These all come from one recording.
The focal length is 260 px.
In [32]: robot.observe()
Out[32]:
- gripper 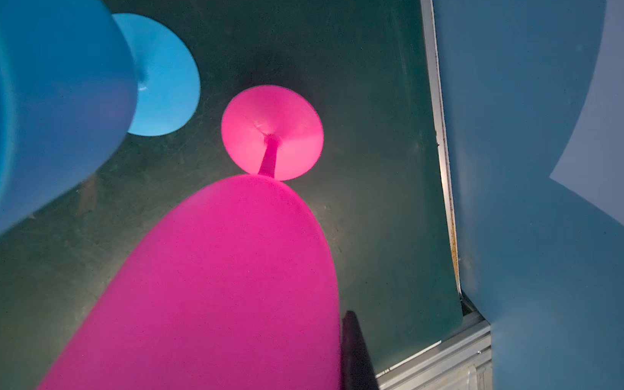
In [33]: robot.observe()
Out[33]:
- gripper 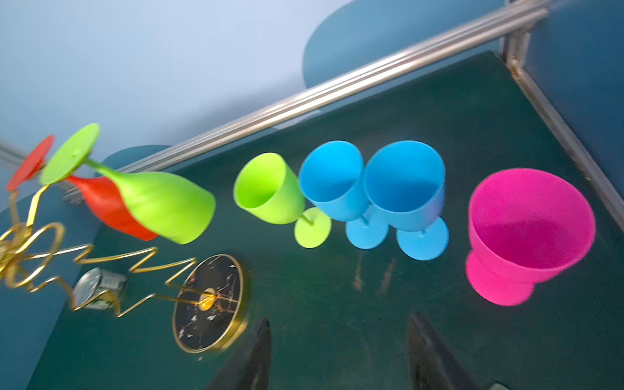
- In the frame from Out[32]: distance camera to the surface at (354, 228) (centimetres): 26.1
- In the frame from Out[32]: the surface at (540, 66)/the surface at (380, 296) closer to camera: surface at (540, 66)
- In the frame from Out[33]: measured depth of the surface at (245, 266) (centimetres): 51.7
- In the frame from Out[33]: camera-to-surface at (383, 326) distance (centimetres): 35.8
